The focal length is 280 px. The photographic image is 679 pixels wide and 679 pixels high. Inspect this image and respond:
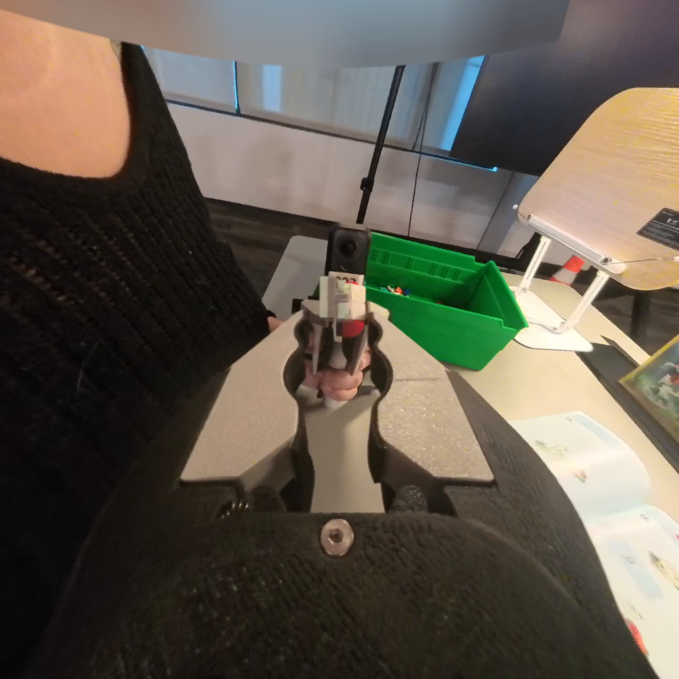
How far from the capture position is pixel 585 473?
302mm

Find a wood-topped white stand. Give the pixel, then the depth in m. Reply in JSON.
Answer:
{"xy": [606, 184], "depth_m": 0.470}

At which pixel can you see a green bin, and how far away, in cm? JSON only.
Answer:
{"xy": [452, 323], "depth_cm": 38.7}

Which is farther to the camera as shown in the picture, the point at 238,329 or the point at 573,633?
the point at 238,329

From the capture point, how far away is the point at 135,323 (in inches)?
5.16

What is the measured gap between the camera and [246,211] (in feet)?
9.05

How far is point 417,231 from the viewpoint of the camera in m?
2.87

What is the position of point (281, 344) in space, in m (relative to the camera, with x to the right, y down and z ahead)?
(-0.022, 0.002, 0.108)

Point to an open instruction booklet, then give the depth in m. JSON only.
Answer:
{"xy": [587, 477], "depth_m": 0.299}

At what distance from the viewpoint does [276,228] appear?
2.60 metres

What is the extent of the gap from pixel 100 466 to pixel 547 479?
0.489ft

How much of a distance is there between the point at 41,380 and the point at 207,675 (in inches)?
4.13

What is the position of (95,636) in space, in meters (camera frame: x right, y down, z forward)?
(-0.034, 0.042, 0.040)

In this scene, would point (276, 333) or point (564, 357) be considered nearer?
point (276, 333)

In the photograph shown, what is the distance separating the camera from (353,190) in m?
2.65

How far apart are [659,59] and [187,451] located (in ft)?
5.98

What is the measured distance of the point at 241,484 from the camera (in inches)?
2.48

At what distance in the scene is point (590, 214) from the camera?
481mm

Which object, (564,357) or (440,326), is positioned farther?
(564,357)

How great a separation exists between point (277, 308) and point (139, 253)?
0.34m

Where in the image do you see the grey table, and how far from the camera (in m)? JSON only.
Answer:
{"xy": [532, 386], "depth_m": 0.438}
